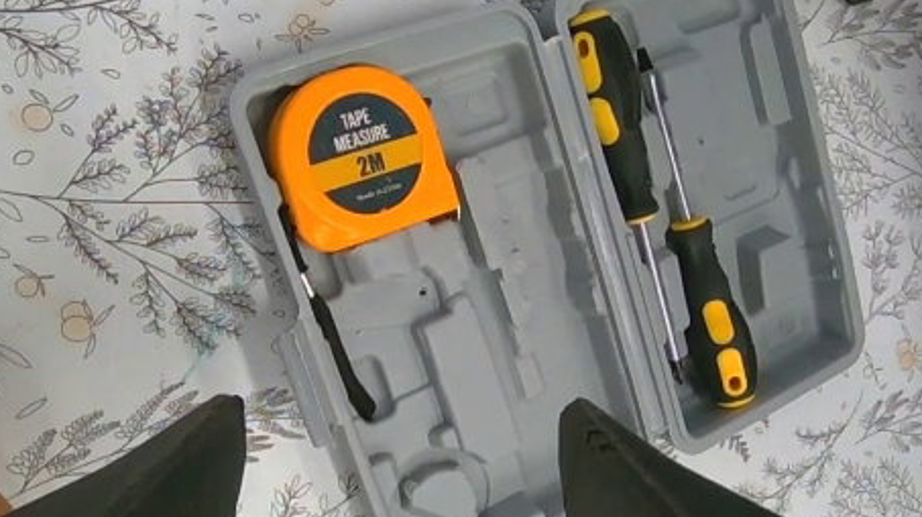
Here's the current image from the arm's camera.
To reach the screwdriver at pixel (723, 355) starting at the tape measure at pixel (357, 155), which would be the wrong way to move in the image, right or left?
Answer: left
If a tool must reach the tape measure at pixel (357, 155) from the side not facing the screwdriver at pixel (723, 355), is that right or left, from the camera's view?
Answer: left
